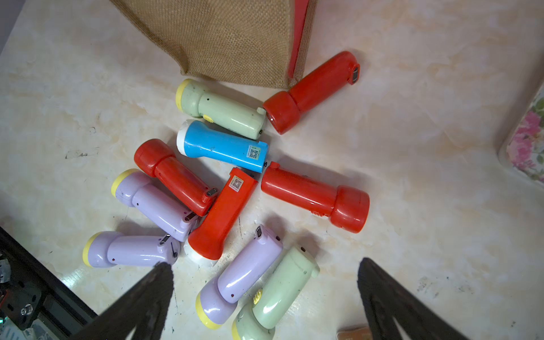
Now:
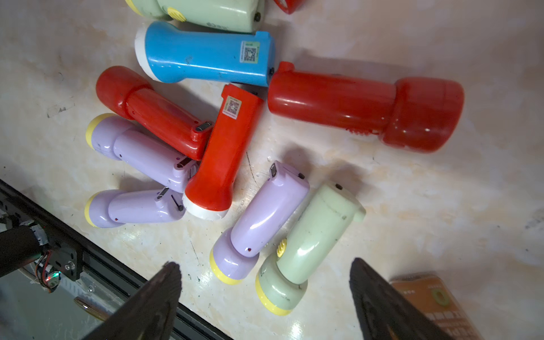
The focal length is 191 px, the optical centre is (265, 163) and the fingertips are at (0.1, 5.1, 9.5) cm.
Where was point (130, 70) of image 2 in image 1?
[164, 143]
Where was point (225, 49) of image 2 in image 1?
[238, 147]
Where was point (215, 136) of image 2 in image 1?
[220, 201]
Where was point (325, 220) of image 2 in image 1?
[292, 273]
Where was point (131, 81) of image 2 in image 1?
[164, 151]
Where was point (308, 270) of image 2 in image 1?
[277, 315]
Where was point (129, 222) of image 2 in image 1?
[122, 264]
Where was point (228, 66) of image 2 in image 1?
[238, 157]
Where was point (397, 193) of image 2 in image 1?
[342, 259]
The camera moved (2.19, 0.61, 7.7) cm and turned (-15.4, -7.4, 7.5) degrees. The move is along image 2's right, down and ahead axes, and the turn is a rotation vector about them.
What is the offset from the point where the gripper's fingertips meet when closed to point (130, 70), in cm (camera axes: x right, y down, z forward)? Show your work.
In image 1: (164, 143)
Lens distortion: small
Corrected for the turn = (164, 143) rotated by (15.4, 7.4, -7.5) degrees = (184, 103)
Parallax in x = 184 - 130 = 54 px
Pixels from centre = 184 - 265 = -81 px
Depth = (focal length × move right - pixels from centre × move ahead) / parallax = (191 × 2.19 - (-81) × 7.7) / 54 = (418.29 - (-623.7)) / 54 = 1041.99 / 54 = 19.3 cm
Right of the camera ≈ -13.6 cm
Down from the camera ≈ -8.8 cm
From the fingertips = (right, down, depth) - fingertips = (-13.6, -8.8, 19.3) - (0.1, 5.1, 9.5) = (-13.7, -13.9, 9.8) cm
Is that point where the fingertips would close? no
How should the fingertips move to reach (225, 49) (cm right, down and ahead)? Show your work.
In image 1: (238, 147)
Lens distortion: small, but non-square pixels can throw off triangulation
Depth by eye ≈ 15.4 cm
Right of the camera ≈ -3.2 cm
Down from the camera ≈ -8.6 cm
From the fingertips = (right, down, depth) - fingertips = (-3.2, -8.6, 15.4) - (0.1, 5.1, 9.5) = (-3.3, -13.7, 5.9) cm
Is that point where the fingertips would close? no
